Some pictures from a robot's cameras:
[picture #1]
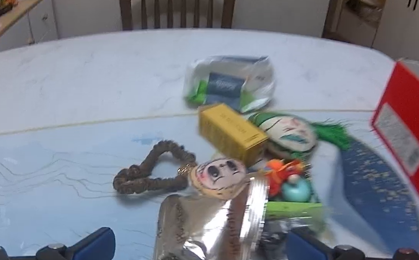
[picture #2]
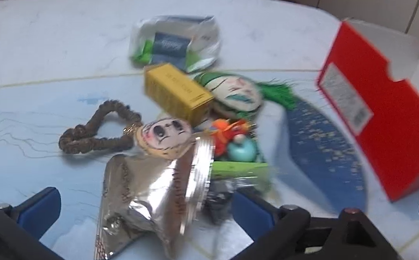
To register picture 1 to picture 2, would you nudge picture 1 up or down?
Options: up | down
up
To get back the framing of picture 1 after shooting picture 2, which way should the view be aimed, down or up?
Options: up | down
up
